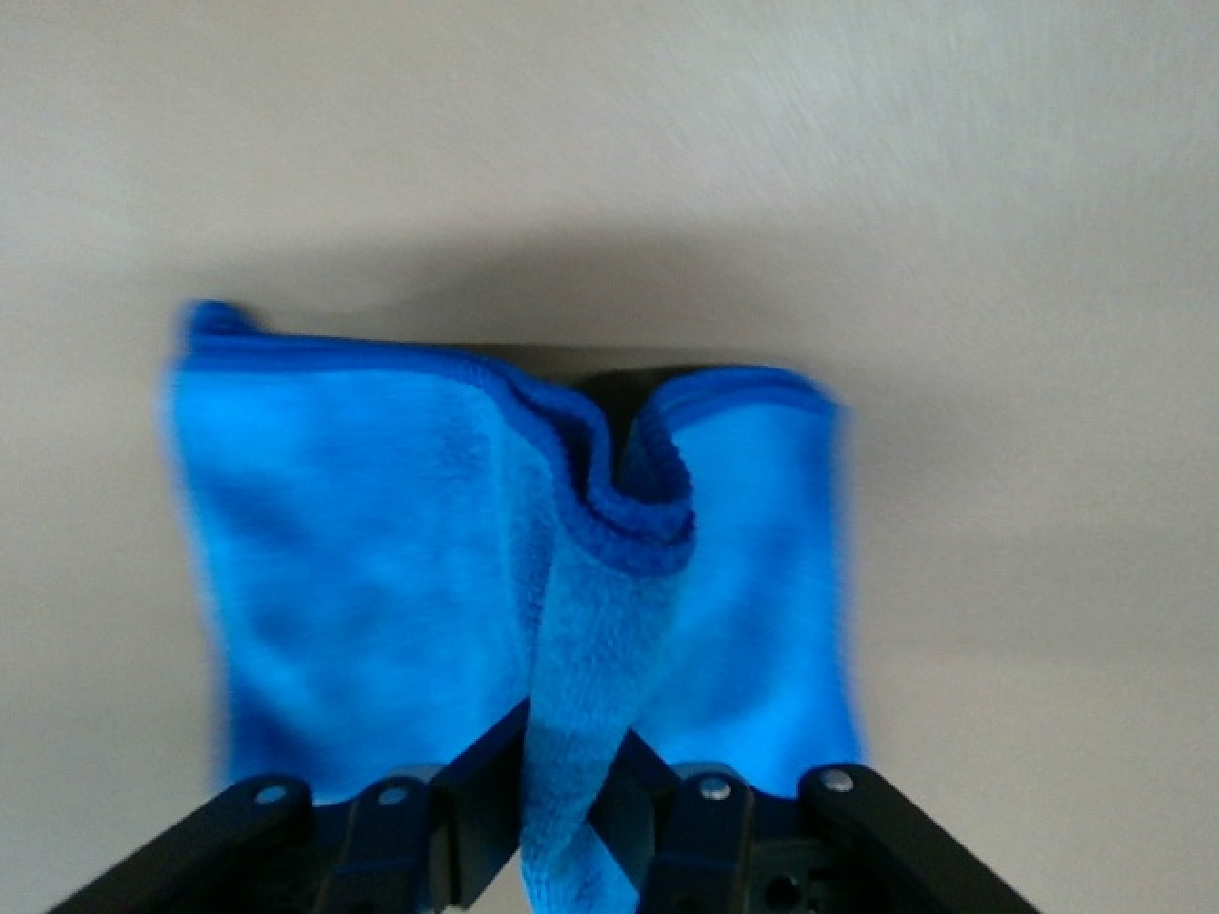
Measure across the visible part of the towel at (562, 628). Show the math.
True span ≈ 16.9 cm
Opposite edges: (205, 586), (838, 661)
Span in pixels = √((838 − 205)² + (661 − 586)²) = 637 px
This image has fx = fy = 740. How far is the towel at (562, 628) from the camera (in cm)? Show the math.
Depth = focal length × true span ÷ span in pixels = 740 × 16.9 ÷ 637 = 19.6 cm
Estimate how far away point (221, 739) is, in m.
0.21
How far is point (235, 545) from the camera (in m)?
0.19
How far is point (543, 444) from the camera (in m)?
0.14
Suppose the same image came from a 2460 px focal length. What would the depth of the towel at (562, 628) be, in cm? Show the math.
Depth = focal length × true span ÷ span in pixels = 2460 × 16.9 ÷ 637 = 65.3 cm
